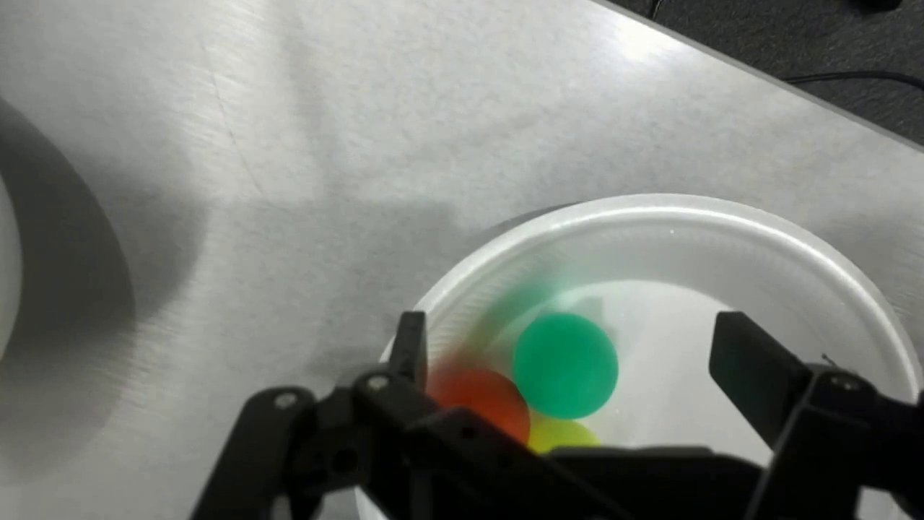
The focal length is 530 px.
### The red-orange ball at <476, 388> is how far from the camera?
about 0.196 m

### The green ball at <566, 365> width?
about 0.039 m

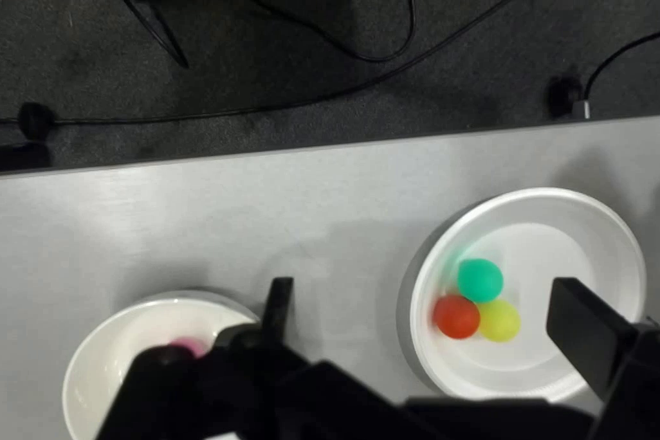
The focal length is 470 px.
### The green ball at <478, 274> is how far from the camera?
about 0.422 m

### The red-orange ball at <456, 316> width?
about 0.040 m

